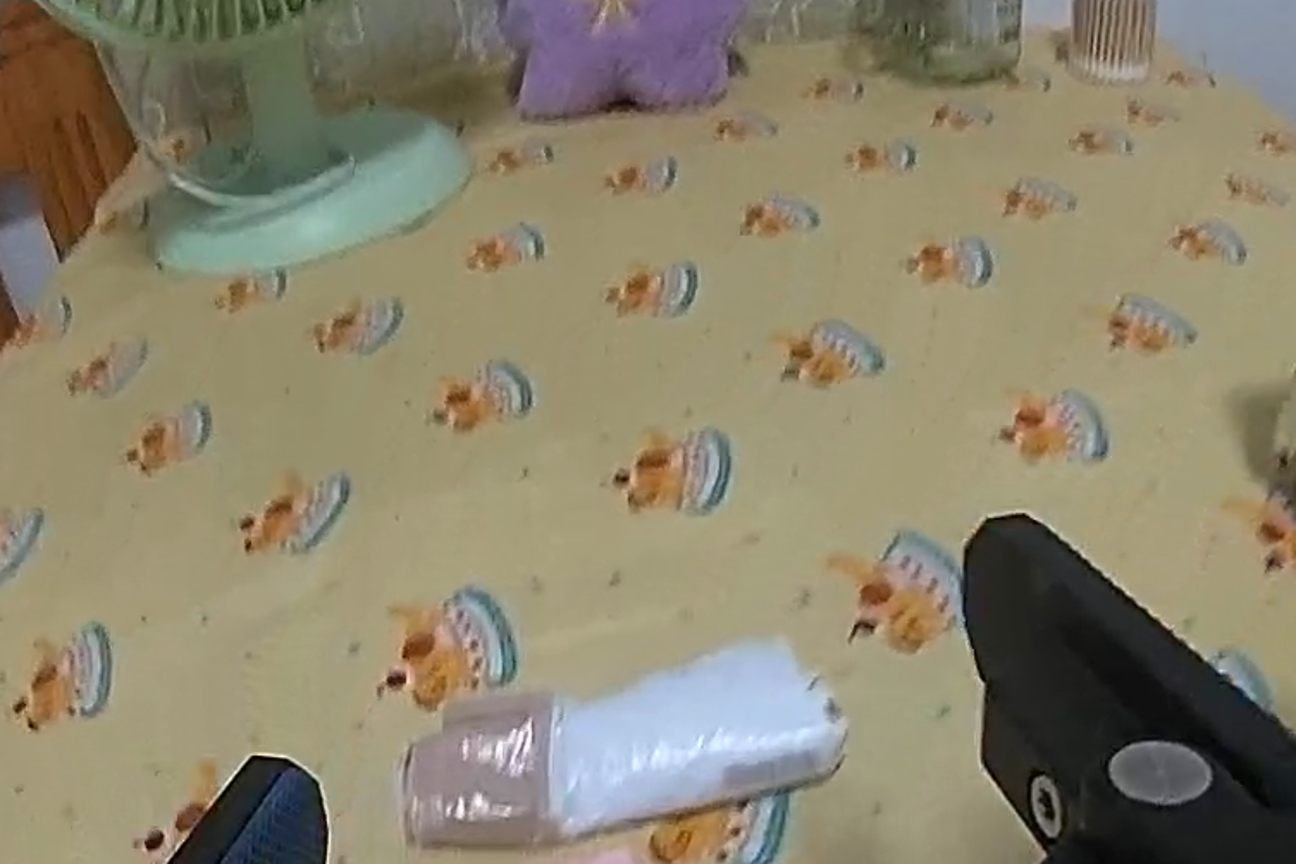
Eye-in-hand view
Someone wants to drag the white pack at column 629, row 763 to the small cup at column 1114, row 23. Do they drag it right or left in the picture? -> right
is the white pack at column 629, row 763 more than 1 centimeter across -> yes
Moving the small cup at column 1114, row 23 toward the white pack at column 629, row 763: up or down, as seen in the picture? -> down
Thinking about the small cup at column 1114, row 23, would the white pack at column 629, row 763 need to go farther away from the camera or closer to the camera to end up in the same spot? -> farther
